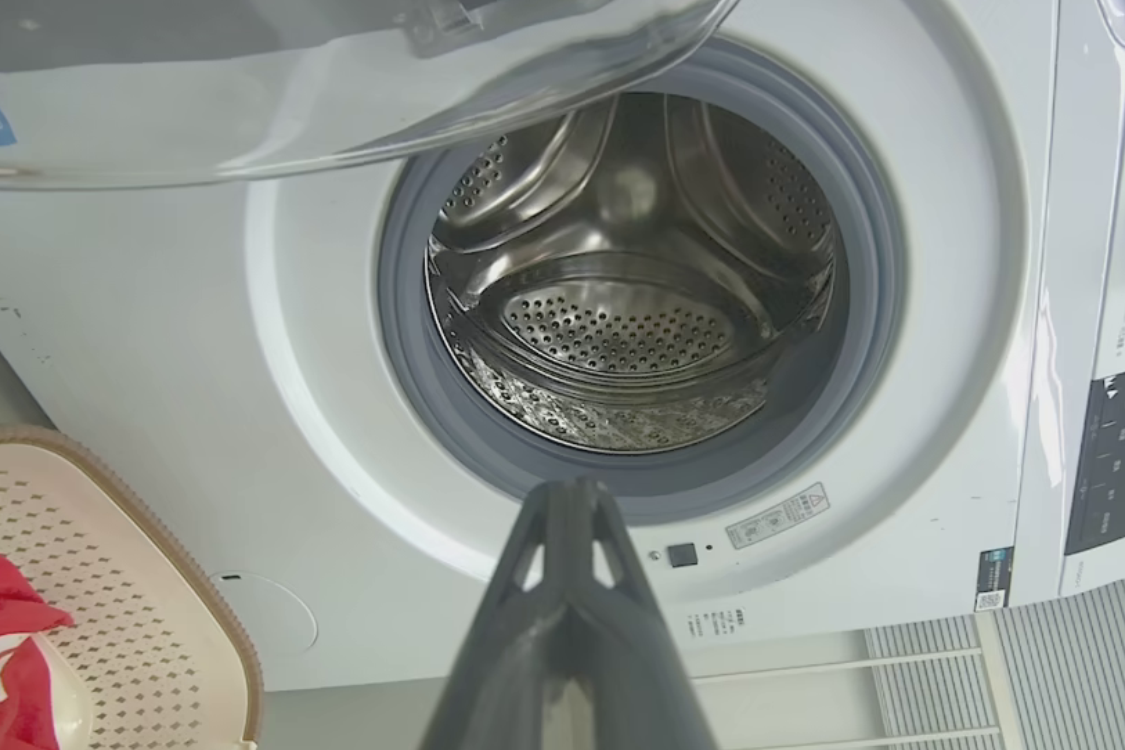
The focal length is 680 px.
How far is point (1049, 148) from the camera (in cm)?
36.6
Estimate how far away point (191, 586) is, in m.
0.494
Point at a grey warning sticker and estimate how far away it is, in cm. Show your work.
Position in the image: (803, 505)
Opposite edges: (730, 542), (824, 495)
Span in pixels = sqrt((824 - 730)**2 + (542 - 495)**2) = 105 px
Actual span ~ 8.2 cm
Distance = focal length * actual span / span in pixels = 680 * 8.2 / 105 = 53.1 cm
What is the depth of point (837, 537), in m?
0.528
